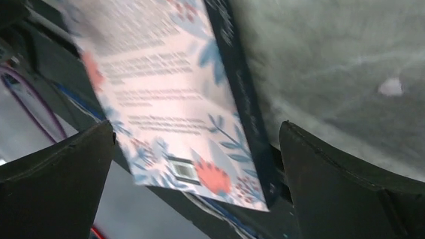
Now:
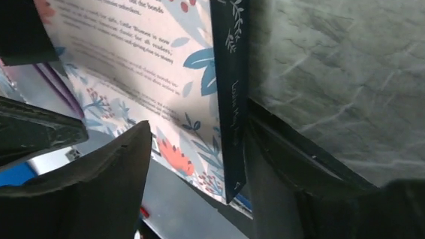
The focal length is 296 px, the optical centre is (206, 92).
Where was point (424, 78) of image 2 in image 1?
[307, 82]
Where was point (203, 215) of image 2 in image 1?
[177, 235]
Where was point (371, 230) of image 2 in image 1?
on the gripper
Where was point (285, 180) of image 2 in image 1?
on the gripper
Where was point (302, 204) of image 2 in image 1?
on the gripper
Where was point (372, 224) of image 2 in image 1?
on the gripper
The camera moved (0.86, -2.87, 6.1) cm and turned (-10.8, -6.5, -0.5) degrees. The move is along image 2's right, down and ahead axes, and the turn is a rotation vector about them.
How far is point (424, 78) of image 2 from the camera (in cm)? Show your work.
In image 1: (307, 82)
Lens distortion: small
Corrected for the turn = (307, 82) rotated by (10.8, 6.5, 0.5) degrees = (350, 24)
Shift in x = 350 - 424 = -74 px
Pixels from centre = 350 - 206 = 144 px
Depth = (focal length * move right - pixels from centre * move ahead) / shift = (296 * 0.86 - 144 * 6.1) / (-74) = (254.56 - 878.4) / (-74) = -623.84 / (-74) = 8.4 cm
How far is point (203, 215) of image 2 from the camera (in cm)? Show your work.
In image 1: (177, 235)
Lens distortion: small
Corrected for the turn = (177, 235) rotated by (10.8, 6.5, 0.5) degrees = (211, 171)
Shift in y = 171 - 215 = -44 px
Pixels from centre = 171 - 92 = 79 px
Depth = (focal length * move down - pixels from centre * move ahead) / shift = (296 * (-2.87) - 79 * 6.1) / (-44) = (-849.52 - 481.9) / (-44) = -1331.42 / (-44) = 30.3 cm
